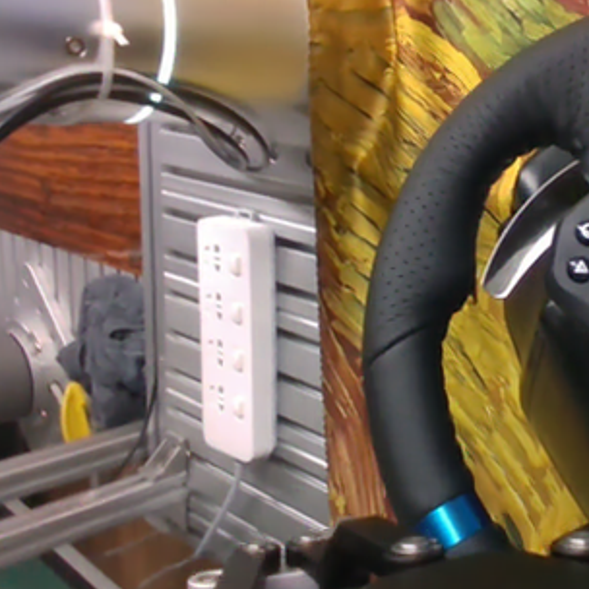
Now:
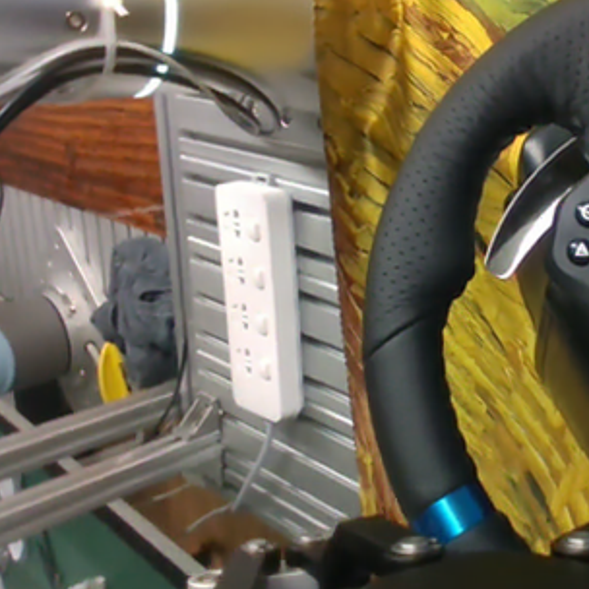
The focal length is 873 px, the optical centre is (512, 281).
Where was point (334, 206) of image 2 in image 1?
[319, 240]
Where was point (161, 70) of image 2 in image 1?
[155, 99]
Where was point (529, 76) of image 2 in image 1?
[534, 98]
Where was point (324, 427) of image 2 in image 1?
[296, 468]
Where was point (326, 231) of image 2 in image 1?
[309, 267]
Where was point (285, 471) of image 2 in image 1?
[253, 516]
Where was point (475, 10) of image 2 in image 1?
[467, 51]
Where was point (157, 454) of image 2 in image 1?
[121, 494]
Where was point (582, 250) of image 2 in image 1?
[581, 268]
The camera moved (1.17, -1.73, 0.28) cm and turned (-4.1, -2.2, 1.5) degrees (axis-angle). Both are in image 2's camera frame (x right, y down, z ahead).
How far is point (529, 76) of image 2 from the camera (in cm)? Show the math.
Match in image 1: (534, 98)
Lens distortion: small
Corrected for the turn = (534, 98) rotated by (4.1, 2.2, -1.5) degrees = (563, 30)
Parallax in y = 30 − 76 = -46 px
Pixels from centre = 30 − 281 = -251 px
Depth = (focal length × move down − pixels from centre × move ahead) / parallax = (873 × (-1.73) − (-251) × 0.28) / (-46) = (-1510.29 − (-70.28)) / (-46) = -1440.01 / (-46) = 31.3 cm
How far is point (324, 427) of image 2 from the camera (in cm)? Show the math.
Match in image 1: (296, 468)
Lens distortion: small
Corrected for the turn = (296, 468) rotated by (4.1, 2.2, -1.5) degrees = (338, 407)
Parallax in y = 407 − 427 = -20 px
Pixels from centre = 407 − 281 = 126 px
Depth = (focal length × move down − pixels from centre × move ahead) / parallax = (873 × (-1.73) − 126 × 0.28) / (-20) = (-1510.29 − 35.28) / (-20) = -1545.57 / (-20) = 77.3 cm
